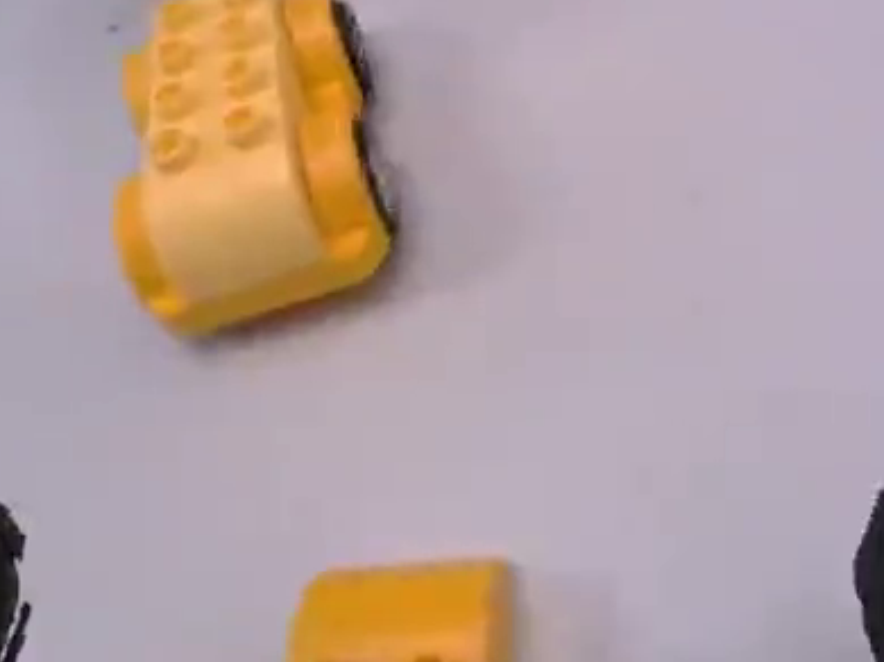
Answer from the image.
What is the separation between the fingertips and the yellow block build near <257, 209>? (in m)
My estimate: 0.100 metres.
